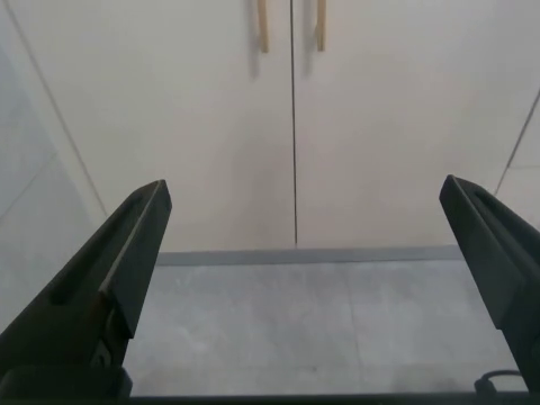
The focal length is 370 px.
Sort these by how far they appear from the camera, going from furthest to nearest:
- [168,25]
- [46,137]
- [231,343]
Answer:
1. [231,343]
2. [46,137]
3. [168,25]

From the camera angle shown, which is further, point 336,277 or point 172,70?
point 336,277

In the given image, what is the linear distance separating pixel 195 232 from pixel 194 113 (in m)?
0.291

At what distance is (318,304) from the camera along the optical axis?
2.874 feet

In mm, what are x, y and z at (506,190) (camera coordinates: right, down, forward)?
(485, -24, 735)

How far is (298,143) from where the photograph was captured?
67.2 cm

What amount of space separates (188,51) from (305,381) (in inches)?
25.44

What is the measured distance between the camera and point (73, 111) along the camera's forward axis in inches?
24.68

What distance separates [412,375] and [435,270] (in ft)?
0.983

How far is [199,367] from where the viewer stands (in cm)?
76.3

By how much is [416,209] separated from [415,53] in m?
0.340

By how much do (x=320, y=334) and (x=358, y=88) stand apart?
0.530 m

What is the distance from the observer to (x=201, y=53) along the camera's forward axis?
56.4cm

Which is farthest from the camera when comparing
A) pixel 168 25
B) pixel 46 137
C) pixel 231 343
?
pixel 231 343

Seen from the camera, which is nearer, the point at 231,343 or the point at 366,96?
the point at 366,96

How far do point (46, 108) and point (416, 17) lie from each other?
60.3 cm

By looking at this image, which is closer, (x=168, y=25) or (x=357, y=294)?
(x=168, y=25)

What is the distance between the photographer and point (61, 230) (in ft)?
2.260

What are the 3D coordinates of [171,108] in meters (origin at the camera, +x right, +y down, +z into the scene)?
(-0.166, -0.158, 0.625)

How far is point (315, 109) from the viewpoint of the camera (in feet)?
2.054

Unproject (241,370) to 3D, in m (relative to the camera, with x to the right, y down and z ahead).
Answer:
(-0.059, 0.349, 0.756)

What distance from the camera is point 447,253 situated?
3.083ft

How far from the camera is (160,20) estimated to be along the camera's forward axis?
0.534 m
